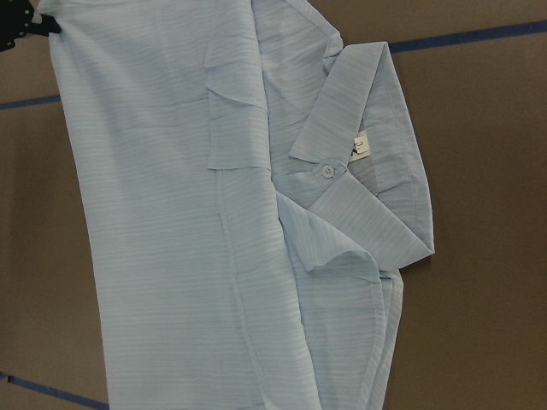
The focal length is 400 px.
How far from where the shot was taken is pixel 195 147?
442 mm

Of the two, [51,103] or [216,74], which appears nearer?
[216,74]

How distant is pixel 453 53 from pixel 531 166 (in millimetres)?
118

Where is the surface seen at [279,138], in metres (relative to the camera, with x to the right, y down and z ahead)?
(0.005, -0.067, 0.406)

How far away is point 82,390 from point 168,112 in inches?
13.91

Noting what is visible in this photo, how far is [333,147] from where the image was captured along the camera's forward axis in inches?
15.01

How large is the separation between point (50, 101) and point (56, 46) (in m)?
0.074

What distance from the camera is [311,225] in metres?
0.372

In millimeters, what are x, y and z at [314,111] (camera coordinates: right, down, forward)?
(39, -92, 392)

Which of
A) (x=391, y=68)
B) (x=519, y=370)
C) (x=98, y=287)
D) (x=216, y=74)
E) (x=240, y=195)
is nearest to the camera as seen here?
(x=519, y=370)

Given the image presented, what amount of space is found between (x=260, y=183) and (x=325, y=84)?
116 mm

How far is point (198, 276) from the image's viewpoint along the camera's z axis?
16.44 inches

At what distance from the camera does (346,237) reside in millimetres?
359

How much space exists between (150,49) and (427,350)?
444mm

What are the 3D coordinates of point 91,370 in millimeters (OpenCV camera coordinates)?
(-222, 202, 477)

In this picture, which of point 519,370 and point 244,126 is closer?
point 519,370

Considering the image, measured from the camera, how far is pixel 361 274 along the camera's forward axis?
14.04 inches

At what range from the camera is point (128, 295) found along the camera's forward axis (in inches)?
17.73

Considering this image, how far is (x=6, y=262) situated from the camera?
556mm

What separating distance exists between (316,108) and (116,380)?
36.7 centimetres

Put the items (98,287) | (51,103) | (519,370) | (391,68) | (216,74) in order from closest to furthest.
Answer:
1. (519,370)
2. (391,68)
3. (216,74)
4. (98,287)
5. (51,103)

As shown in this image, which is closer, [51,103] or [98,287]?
[98,287]

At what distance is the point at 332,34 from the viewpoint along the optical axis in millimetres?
387
